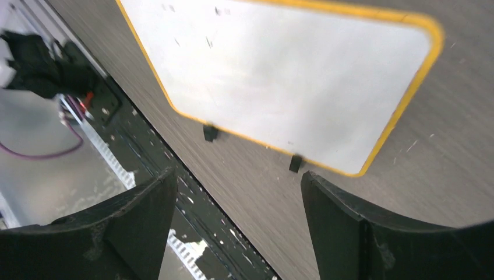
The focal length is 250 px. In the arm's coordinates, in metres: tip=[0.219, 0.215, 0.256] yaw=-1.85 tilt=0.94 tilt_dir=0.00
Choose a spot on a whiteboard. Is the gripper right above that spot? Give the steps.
Whiteboard: at (291, 75)
Going straight down, the gripper lands at: (295, 159)
Gap right in the image ~ 0.015 m
Gap up in the image ~ 0.082 m
Image right, in the arm's axes = (cos(yaw), sin(yaw)) = (cos(-1.85), sin(-1.85)) = (-0.276, -0.961)
Image up, in the arm's axes = (-sin(yaw), cos(yaw)) = (0.961, -0.276)
Move = gap right * image right + gap up * image up = 0.015 * (-0.276, -0.961) + 0.082 * (0.961, -0.276) = (0.075, -0.037) m
Goal = tip + move = (0.219, 0.215) + (0.075, -0.037) = (0.294, 0.178) m
Distance to move = sqrt(0.075**2 + (-0.037)**2) = 0.084 m
Lined up (within 0.02 m)? 0.084 >= 0.02, so no
